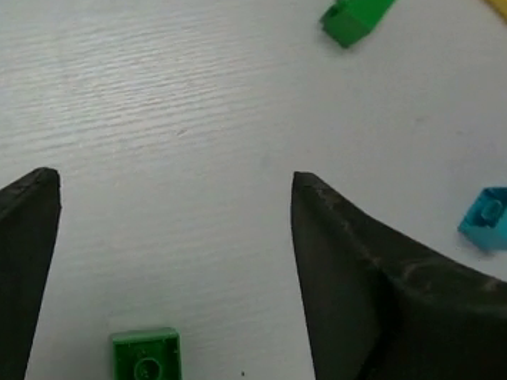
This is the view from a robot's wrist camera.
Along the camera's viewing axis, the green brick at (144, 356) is 26.2cm out.
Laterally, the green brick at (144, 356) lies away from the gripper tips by 1.7cm left.
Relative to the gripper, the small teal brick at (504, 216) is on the right.
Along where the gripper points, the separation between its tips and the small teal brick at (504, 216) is 6.9cm.
